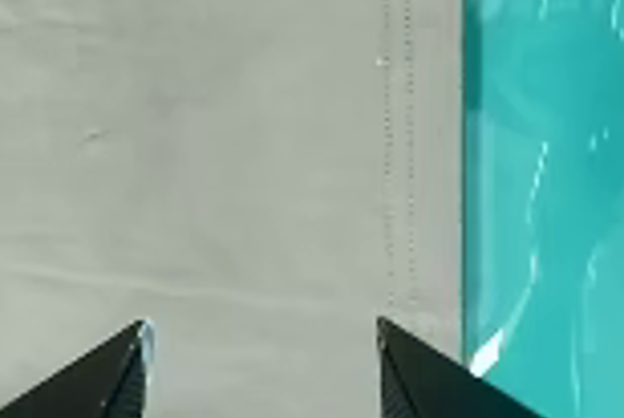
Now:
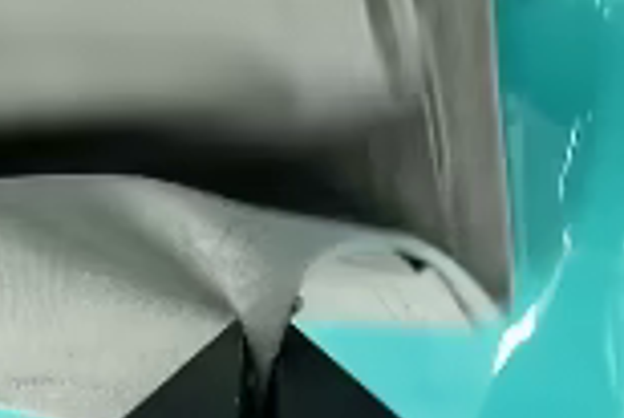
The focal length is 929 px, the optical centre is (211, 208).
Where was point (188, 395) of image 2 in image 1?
on the gripper
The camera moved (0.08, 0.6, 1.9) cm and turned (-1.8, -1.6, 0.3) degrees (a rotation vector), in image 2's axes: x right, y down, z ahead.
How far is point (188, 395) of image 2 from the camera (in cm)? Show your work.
In image 1: it moves with the camera, so can't triangulate
Depth ≈ 13.1 cm
